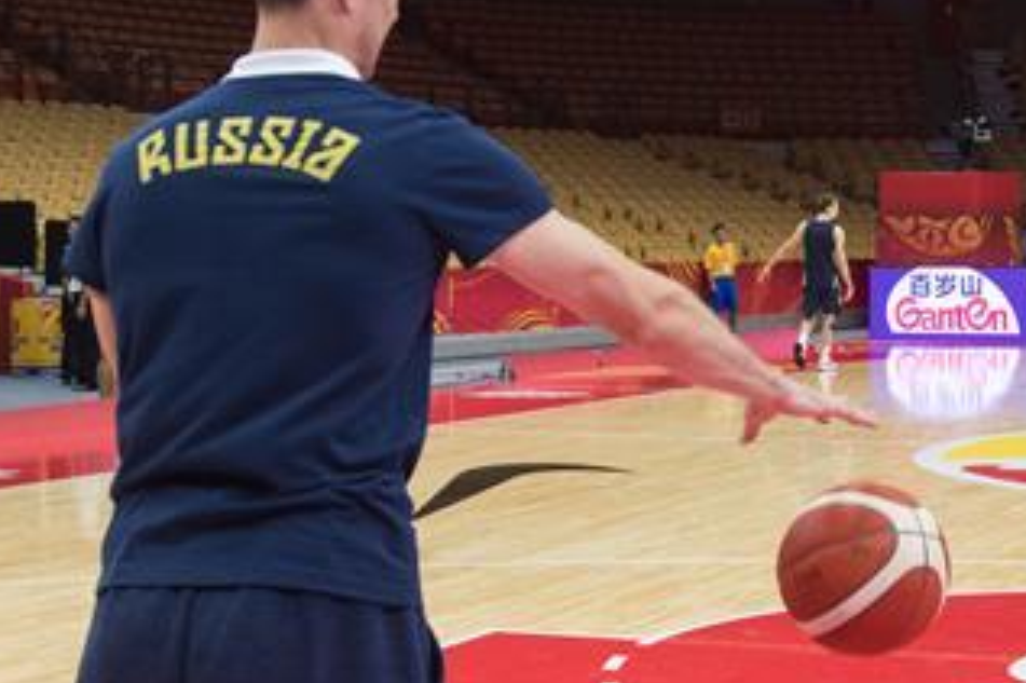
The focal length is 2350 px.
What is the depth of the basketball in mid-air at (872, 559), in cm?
378.5
